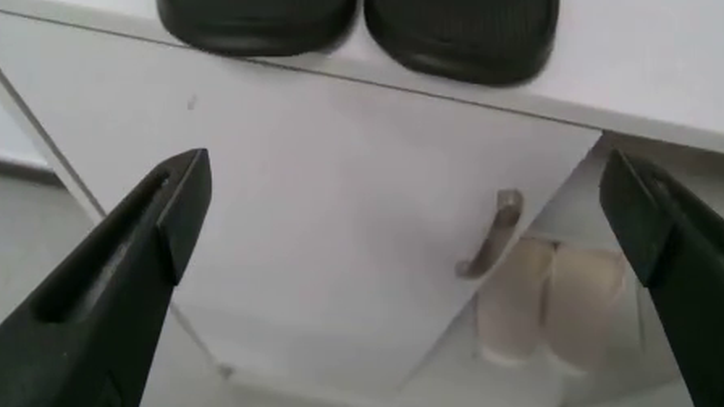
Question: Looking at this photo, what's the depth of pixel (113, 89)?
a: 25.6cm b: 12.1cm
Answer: a

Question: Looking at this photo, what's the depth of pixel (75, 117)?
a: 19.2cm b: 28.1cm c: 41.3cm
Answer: b

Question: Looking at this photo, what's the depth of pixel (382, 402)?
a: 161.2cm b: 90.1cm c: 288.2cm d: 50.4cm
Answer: b

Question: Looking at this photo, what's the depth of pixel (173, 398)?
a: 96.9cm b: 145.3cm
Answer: a

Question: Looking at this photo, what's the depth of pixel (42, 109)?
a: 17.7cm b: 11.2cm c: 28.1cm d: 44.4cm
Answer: c

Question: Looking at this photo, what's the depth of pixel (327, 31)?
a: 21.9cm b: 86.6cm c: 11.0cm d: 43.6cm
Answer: a

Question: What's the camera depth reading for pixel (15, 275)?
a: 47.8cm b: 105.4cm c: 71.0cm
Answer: b

